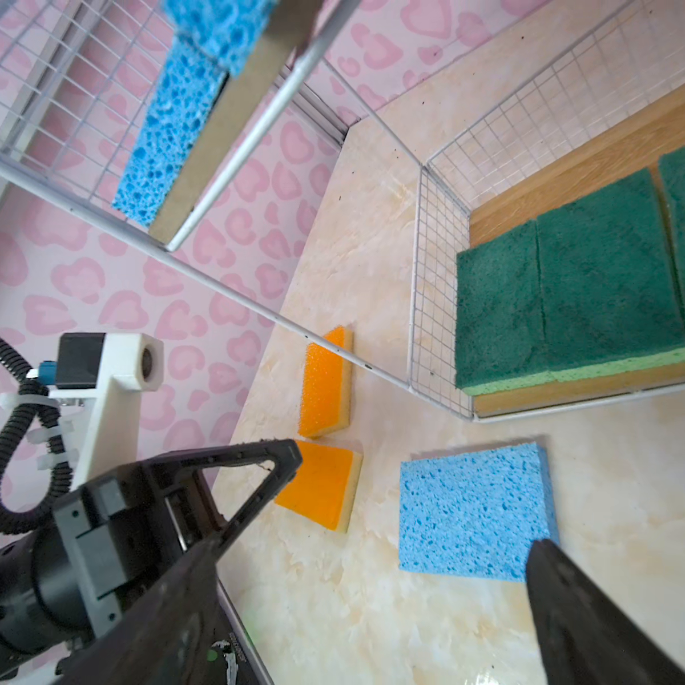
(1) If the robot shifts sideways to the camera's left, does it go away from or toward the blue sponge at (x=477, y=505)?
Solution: away from
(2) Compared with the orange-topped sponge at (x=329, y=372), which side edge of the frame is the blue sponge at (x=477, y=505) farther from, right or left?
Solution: left
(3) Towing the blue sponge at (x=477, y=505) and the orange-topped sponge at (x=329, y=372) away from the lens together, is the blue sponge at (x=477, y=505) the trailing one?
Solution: yes
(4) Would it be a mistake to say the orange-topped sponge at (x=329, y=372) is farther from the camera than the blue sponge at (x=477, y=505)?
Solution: no
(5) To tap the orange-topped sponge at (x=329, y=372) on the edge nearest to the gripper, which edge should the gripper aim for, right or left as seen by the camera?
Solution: right
